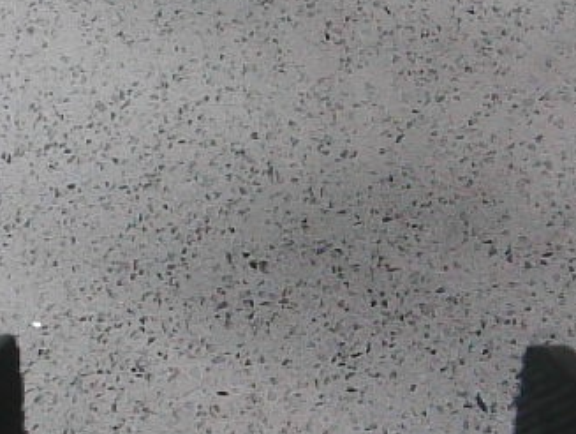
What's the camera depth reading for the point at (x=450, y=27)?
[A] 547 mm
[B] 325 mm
B
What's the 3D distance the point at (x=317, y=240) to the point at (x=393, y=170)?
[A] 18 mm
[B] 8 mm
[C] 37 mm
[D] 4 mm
C
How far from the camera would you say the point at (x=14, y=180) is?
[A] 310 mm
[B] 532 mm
A
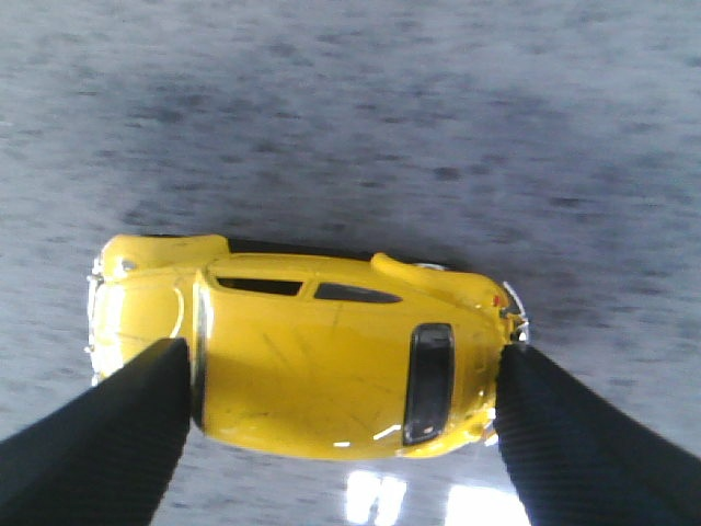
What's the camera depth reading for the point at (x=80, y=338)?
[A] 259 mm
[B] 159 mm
B
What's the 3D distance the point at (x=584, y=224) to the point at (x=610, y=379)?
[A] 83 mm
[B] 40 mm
B
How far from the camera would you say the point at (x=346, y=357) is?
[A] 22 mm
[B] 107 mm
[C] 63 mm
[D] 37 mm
B
